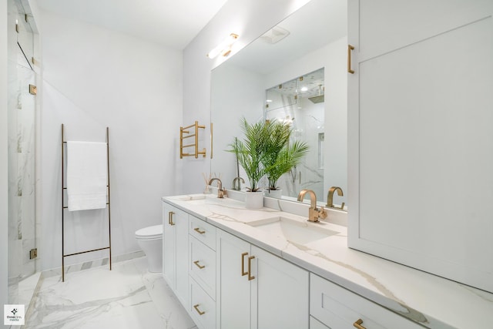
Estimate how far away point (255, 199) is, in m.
1.72
